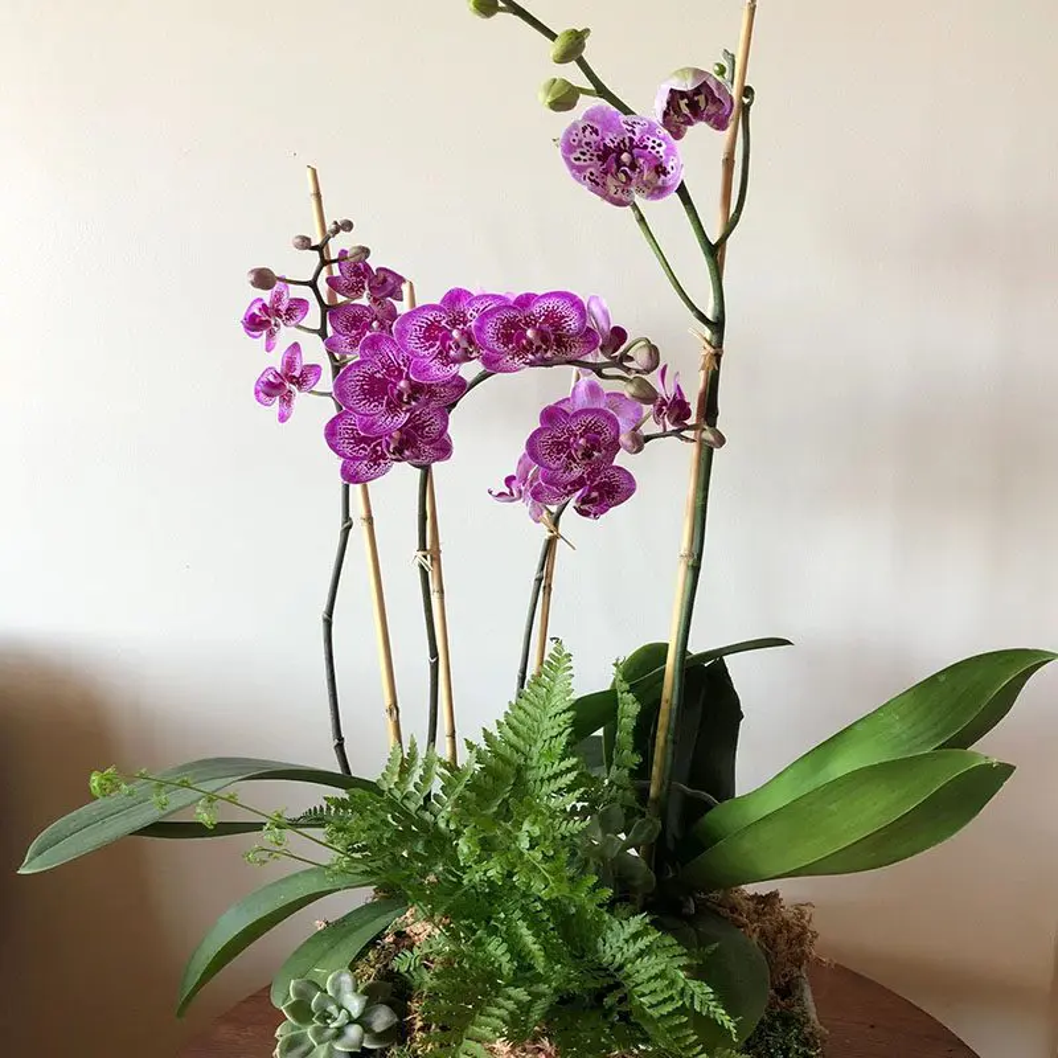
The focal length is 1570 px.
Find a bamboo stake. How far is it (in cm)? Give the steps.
Location: (368, 530)
Edge pixels: (312, 169), (400, 745)
Size in the image = √((400 − 312)² + (745 − 169)²) = 583 px
Actual size ≈ 39.2 cm
Depth = focal length × actual size / size in the image = 1570 × 39.2 / 583 = 105.6 cm
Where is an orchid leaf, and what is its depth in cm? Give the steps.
Location: (154, 810)
Edge pixels: (29, 847), (373, 783)
Size in the image = √((373 − 29)² + (847 − 783)²) = 350 px
Actual size ≈ 20.4 cm
Depth = focal length × actual size / size in the image = 1570 × 20.4 / 350 = 91.5 cm
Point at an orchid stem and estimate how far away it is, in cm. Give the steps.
Location: (429, 610)
Edge pixels: (423, 467), (434, 747)
Size in the image = √((434 − 423)² + (747 − 467)²) = 280 px
Actual size ≈ 18.2 cm
Depth = focal length × actual size / size in the image = 1570 × 18.2 / 280 = 102.0 cm
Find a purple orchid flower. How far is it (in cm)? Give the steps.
Location: (388, 386)
Edge pixels: (335, 381), (462, 394)
Size in the image = √((462 − 335)² + (394 − 381)²) = 128 px
Actual size ≈ 7.2 cm
Depth = focal length × actual size / size in the image = 1570 × 7.2 / 128 = 88.3 cm
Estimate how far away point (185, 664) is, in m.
1.23
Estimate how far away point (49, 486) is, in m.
1.19
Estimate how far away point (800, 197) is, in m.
1.11
